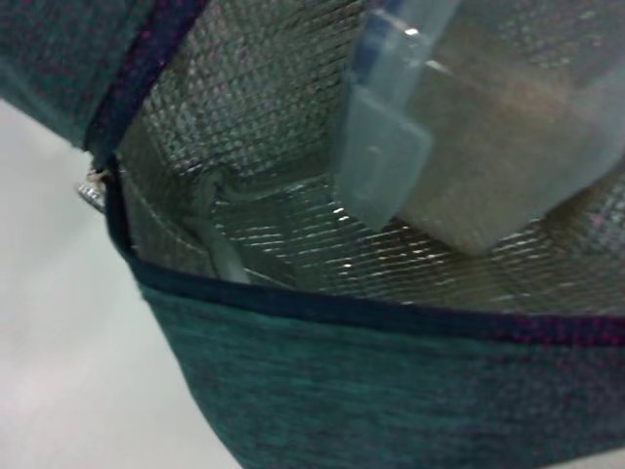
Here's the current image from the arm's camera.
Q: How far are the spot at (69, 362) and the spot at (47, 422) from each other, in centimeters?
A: It comes to 2.6 cm.
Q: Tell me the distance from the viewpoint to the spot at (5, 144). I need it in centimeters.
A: It's about 28.8 cm away.
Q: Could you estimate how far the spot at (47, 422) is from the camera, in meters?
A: Its depth is about 0.253 m.
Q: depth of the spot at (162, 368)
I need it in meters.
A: I'd estimate 0.253 m.
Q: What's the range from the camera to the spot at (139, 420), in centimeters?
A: It's about 24.9 cm away.
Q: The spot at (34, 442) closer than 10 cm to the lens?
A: No
